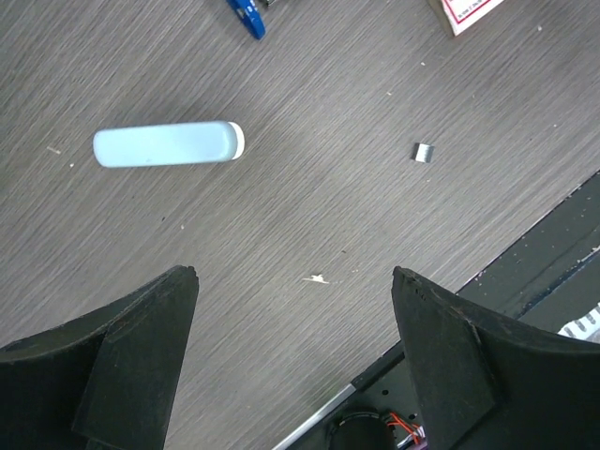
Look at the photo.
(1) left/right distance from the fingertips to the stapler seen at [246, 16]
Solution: Left by 3.3 centimetres
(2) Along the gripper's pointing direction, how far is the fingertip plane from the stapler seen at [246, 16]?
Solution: Around 19.0 centimetres
